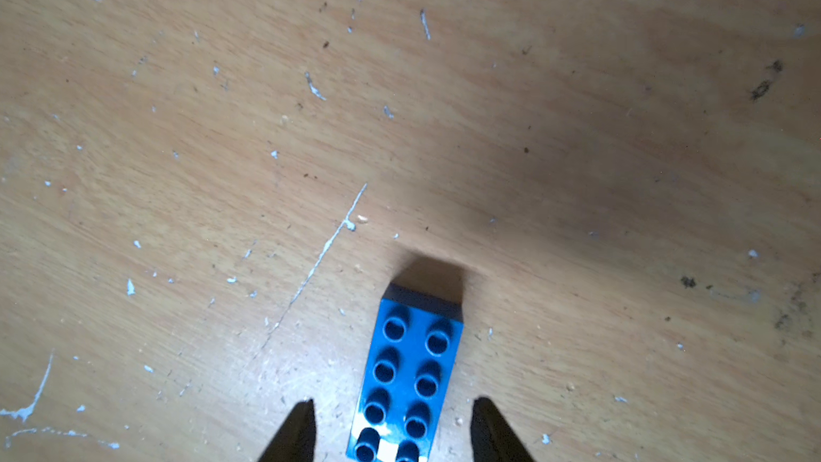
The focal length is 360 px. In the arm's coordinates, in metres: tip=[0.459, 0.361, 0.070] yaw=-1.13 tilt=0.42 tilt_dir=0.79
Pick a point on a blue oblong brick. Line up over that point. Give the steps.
Blue oblong brick: pixel (412, 341)
Spot straight below the gripper: (400, 357)
Error right in the picture ≈ 0.005 m
Error up in the picture ≈ 0.005 m
Picture right, in the arm's axes = (cos(yaw), sin(yaw)) = (cos(-1.13), sin(-1.13)) = (0.427, -0.904)
Picture up, in the arm's axes = (-sin(yaw), cos(yaw)) = (0.904, 0.427)
Move = error right * picture right + error up * picture up = 0.005 * (0.427, -0.904) + 0.005 * (0.904, 0.427) = (0.007, -0.002) m
Target = tip + move = (0.459, 0.361) + (0.007, -0.002) = (0.466, 0.359) m
Length of the move = sqrt(0.007^2 + (-0.002)^2) = 0.007 m
Lined up before the move (within 0.02 m)? 0.007 < 0.02, so yes
